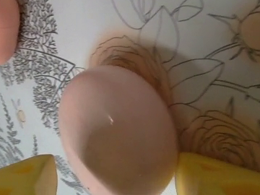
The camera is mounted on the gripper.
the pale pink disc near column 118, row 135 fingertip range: 0.016m.
